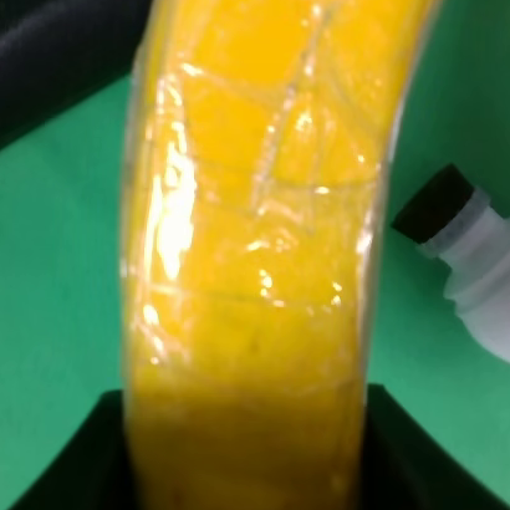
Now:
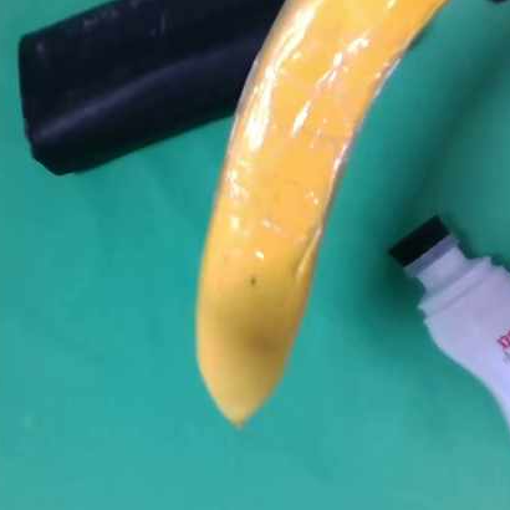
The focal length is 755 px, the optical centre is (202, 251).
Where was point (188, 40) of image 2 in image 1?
out of view
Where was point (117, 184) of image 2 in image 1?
[3, 187]
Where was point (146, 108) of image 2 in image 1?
[10, 81]
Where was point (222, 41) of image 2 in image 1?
out of view
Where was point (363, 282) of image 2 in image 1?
hidden
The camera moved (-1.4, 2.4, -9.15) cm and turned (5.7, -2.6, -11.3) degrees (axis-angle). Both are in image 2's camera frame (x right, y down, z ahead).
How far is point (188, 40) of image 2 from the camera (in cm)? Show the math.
Same point in image 1: out of view, so can't triangulate
Estimated depth ≈ 32.8 cm
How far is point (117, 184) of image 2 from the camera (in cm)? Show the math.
Same point in image 1: (3, 187)
Lens distortion: small
Without the rotation = (3, 187) rotated by (-5.7, 2.6, 11.3) degrees = (49, 228)
Disparity in x = 49 - 117 = -68 px
Pixels from centre = 49 - 202 = -153 px
Depth = (focal length × move right - pixels from centre × move ahead) / disparity = (755 × (-1.4) - (-153) × (-9.15)) / (-68) = (-1057 - 1399.95) / (-68) = -2456.95 / (-68) = 36.1 cm
